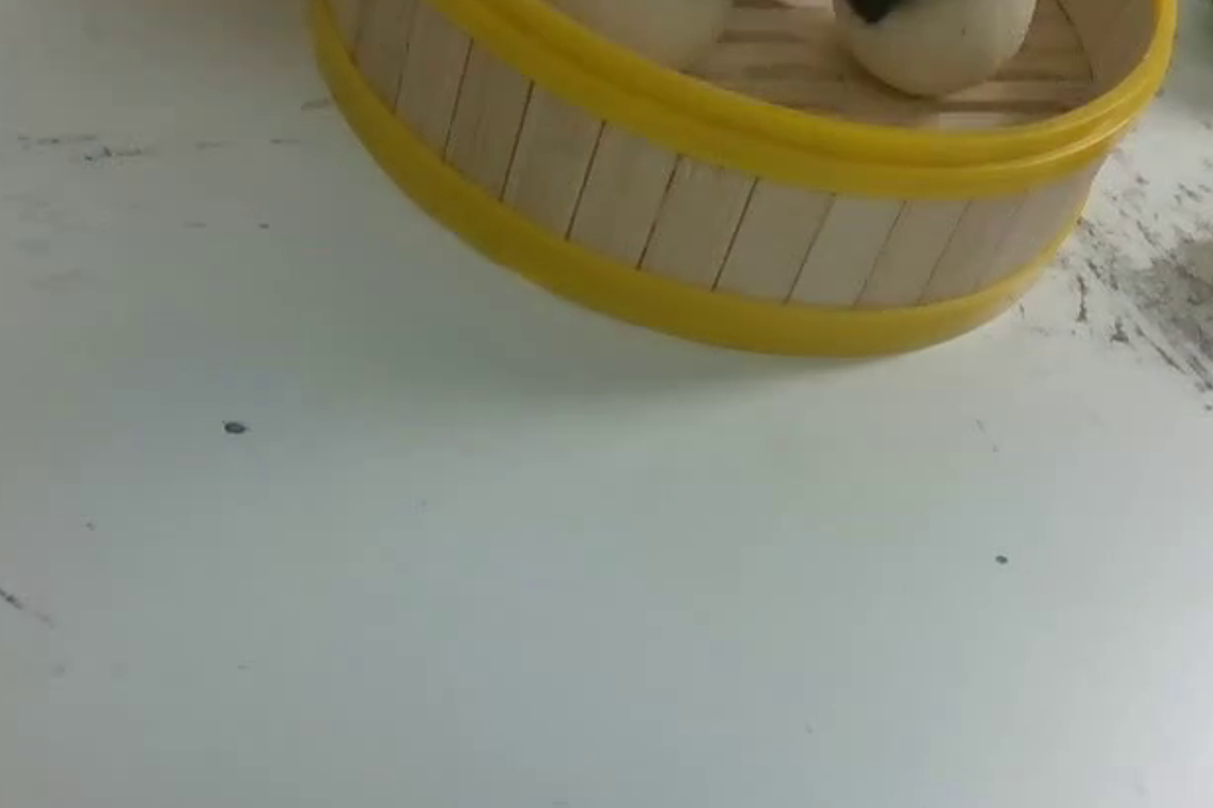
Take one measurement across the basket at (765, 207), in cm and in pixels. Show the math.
Actual span ≈ 21.1 cm
Edges: (325, 73), (1162, 73)
Span in the image = 1162 - 325 = 837 px
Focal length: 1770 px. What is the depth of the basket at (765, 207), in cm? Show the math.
Distance from the camera = focal length · actual span / span in the image = 1770 · 21.1 / 837 = 44.6 cm
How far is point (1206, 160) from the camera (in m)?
0.552
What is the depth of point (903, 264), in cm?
42.8
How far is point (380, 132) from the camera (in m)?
0.443
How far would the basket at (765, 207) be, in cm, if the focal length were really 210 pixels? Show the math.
Distance from the camera = focal length · actual span / span in the image = 210 · 21.1 / 837 = 5.3 cm
